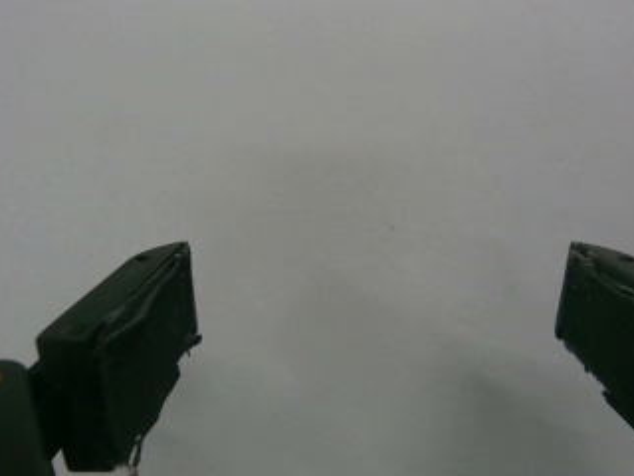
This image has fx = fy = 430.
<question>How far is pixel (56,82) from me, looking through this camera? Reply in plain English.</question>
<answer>Pixel (56,82) appears at a camera distance of 19.8 centimeters.</answer>
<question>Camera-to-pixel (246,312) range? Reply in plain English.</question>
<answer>The z-distance from the camera to pixel (246,312) is 14.0 centimeters.</answer>
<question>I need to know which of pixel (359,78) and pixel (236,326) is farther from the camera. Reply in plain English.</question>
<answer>Ranking pixel (359,78) and pixel (236,326) by depth, the farther comes out as pixel (359,78).</answer>
